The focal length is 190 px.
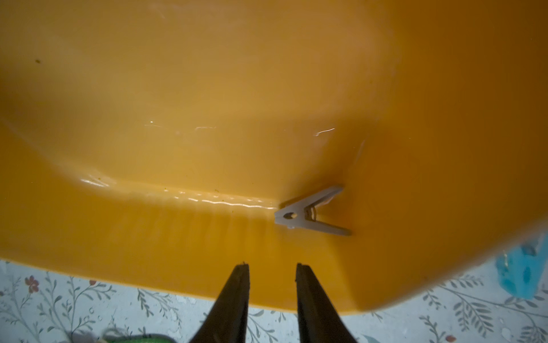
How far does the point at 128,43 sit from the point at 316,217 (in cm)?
15.6

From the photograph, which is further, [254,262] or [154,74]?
[254,262]

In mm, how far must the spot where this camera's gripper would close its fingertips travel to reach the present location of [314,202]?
63

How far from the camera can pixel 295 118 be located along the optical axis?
0.388 feet

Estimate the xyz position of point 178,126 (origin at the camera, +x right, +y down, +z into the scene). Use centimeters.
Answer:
(-6.2, -2.6, 12.7)

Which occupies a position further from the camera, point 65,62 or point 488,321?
point 488,321

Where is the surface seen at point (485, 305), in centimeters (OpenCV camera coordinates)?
(15.5, 9.3, 13.9)

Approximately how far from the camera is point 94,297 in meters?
0.198

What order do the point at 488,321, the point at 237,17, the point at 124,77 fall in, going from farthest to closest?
the point at 488,321 → the point at 124,77 → the point at 237,17

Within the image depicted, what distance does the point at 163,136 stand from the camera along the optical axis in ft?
0.438

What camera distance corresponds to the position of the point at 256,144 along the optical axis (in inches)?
5.14

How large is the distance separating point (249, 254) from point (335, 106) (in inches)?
4.52

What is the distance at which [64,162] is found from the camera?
0.153 metres

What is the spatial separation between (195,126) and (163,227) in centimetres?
8.7

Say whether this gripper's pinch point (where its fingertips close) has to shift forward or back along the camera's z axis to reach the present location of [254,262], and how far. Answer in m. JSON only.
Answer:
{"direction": "forward", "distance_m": 0.047}

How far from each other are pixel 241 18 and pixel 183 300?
215 mm

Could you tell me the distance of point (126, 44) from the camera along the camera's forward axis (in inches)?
4.07

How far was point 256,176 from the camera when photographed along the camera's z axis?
147mm

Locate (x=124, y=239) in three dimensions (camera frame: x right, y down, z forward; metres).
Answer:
(-0.117, 0.053, 0.153)

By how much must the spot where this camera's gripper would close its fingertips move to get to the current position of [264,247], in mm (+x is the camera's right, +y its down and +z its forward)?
(-6, 6, 53)

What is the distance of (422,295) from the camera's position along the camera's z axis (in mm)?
145

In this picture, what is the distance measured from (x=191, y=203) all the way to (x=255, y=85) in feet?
0.356

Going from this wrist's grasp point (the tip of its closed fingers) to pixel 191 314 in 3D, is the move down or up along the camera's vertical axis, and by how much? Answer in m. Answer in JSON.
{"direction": "down", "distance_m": 0.078}

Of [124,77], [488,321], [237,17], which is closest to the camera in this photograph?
[237,17]

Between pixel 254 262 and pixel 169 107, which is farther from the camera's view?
pixel 254 262

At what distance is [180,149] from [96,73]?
0.200ft

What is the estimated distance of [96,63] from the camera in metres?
0.110
